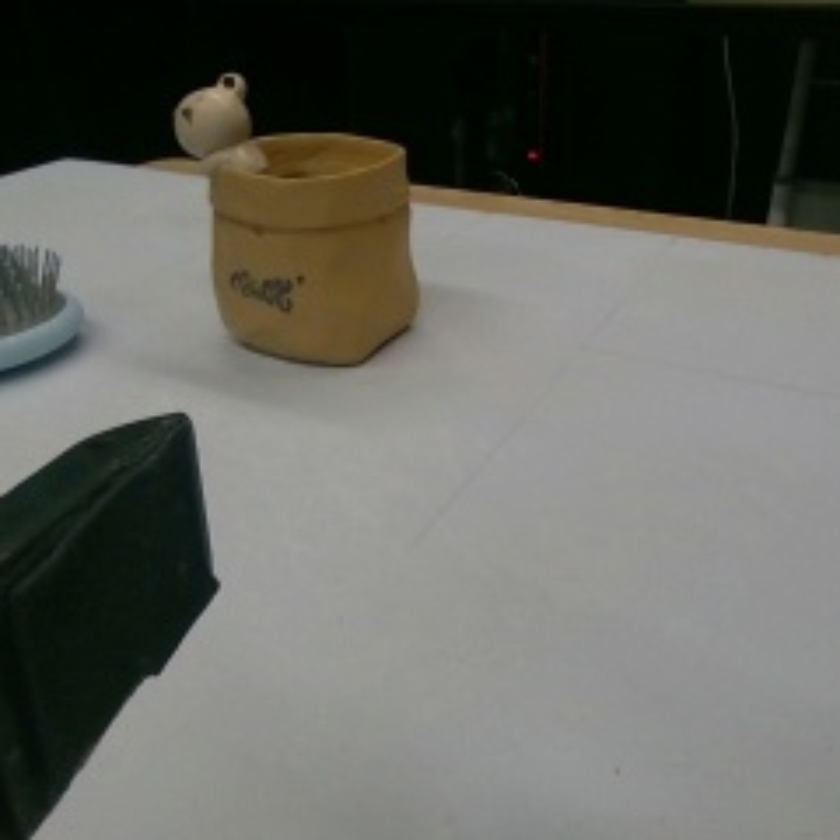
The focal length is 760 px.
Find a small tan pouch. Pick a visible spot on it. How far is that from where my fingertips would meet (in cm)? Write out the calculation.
Where the fingertips would meet: at (569, 464), depth ≈ 11.2 cm
Small tan pouch: at (309, 246), depth ≈ 28.1 cm
Ahead = object depth - fingertip depth = 28.1 - 11.2 = 16.9 cm
Right of the fingertips ≈ -8.3 cm
Down from the fingertips ≈ -7.0 cm
Total distance = sqrt(ahead^2 + right^2 + down^2) = sqrt(16.9^2 + (-8.3)^2 + (-7.0)^2) = 20.1 cm
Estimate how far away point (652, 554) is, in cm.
21.2
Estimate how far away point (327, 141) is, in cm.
32.2
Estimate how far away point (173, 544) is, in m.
0.082
